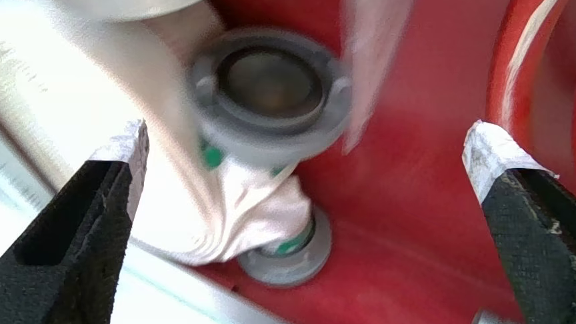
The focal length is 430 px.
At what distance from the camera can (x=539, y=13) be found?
0.553 feet

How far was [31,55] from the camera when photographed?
24.2 centimetres

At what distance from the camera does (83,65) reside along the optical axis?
0.237 metres

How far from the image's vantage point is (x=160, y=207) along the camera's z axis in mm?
340

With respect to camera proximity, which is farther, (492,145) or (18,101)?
(18,101)

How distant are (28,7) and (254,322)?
0.307 metres

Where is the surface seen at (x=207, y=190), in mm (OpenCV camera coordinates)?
(-58, 20, 309)

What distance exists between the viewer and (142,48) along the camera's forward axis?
0.841 ft

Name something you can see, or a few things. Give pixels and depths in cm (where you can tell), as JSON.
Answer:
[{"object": "hose couplings", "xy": [269, 87], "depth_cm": 28.7}, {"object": "pale blurred sheet", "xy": [387, 12]}]

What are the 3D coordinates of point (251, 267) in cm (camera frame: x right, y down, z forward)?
(-4.0, 11.1, 46.1)

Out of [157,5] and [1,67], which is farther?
[1,67]

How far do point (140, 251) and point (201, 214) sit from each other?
143 millimetres

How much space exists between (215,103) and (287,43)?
76mm

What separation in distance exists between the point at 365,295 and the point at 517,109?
1.031ft

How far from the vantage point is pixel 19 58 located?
0.248 meters

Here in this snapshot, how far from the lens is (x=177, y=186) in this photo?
0.304 metres

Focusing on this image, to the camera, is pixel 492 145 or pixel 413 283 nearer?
pixel 492 145

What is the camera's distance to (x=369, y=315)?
17.91 inches
